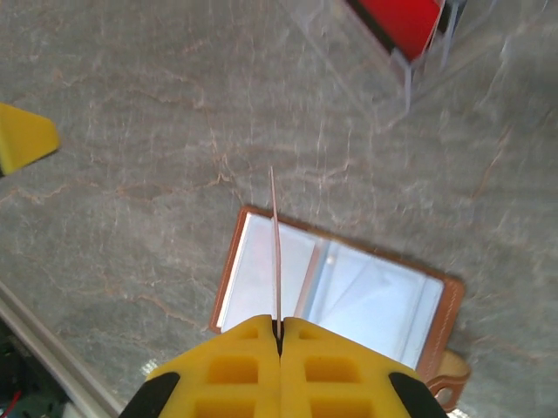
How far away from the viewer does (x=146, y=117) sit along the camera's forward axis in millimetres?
319

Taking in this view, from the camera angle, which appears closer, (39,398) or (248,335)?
(248,335)

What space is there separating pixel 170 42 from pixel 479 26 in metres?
0.247

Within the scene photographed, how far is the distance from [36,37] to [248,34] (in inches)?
12.65

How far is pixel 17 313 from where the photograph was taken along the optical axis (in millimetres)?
422

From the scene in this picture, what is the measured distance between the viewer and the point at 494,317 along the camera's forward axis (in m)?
0.186

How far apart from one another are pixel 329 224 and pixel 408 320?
7.7cm

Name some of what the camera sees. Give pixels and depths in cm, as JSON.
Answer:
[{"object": "card holder", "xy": [349, 292], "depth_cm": 21.8}]

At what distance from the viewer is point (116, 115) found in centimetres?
34.1

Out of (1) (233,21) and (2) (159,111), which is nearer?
(1) (233,21)

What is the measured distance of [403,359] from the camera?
20.3cm

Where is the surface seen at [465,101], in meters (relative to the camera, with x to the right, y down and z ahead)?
(0.106, -0.061, 0.195)

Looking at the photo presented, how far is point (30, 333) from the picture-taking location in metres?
0.405

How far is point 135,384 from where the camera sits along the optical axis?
31.9 cm

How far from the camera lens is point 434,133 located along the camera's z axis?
203 millimetres

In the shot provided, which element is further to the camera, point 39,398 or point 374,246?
point 39,398

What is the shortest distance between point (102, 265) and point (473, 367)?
33.2cm

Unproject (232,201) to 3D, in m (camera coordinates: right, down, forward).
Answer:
(-0.040, -0.004, 0.271)
